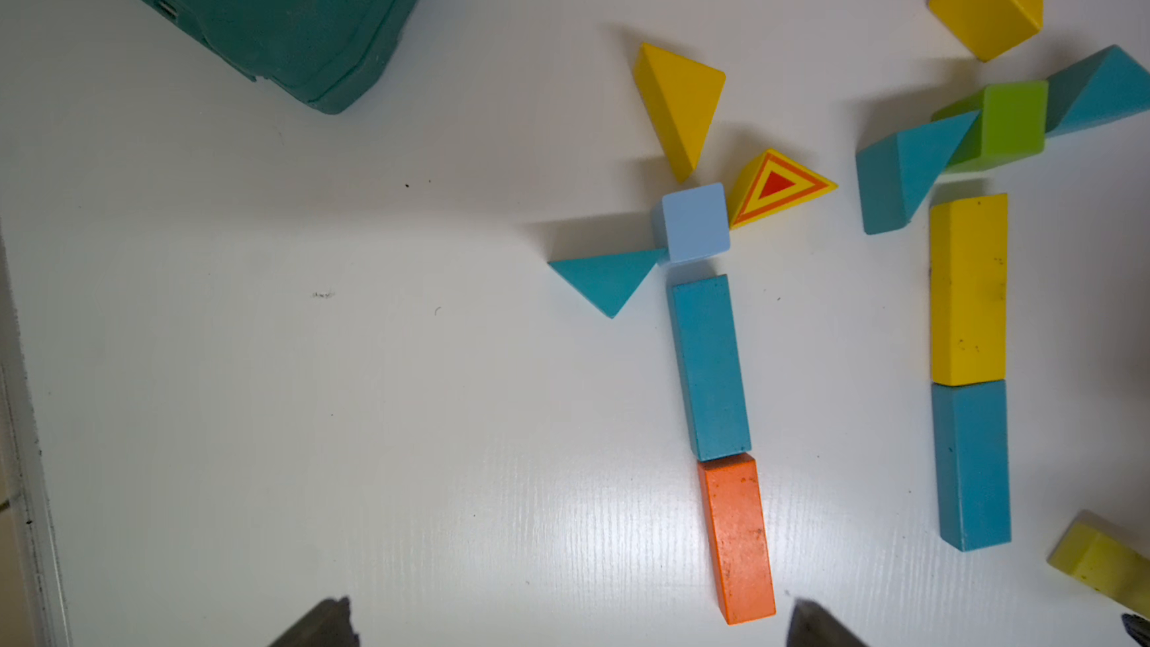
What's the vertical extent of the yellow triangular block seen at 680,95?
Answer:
Approximately 2.9 cm
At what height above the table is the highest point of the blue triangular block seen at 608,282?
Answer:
Approximately 2.9 cm
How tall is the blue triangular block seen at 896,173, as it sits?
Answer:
Approximately 2.9 cm
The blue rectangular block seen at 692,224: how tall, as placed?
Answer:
Approximately 3.0 cm
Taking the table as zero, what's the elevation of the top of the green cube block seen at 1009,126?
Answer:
Approximately 3.1 cm
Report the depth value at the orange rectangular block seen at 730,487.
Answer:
Approximately 24.3 cm
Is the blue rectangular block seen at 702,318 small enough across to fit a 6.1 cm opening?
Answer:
Yes
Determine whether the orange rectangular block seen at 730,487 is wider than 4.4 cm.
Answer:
No
